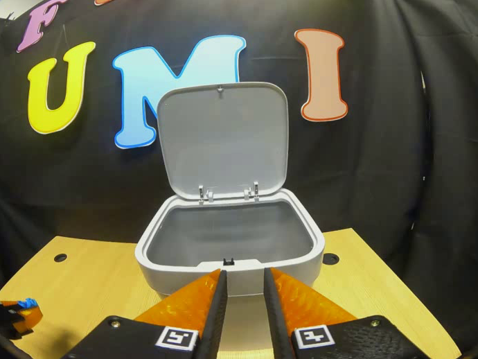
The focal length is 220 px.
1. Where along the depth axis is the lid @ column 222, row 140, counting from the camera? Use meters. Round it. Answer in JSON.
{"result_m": 0.32}
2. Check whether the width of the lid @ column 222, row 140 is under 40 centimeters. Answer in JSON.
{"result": true}
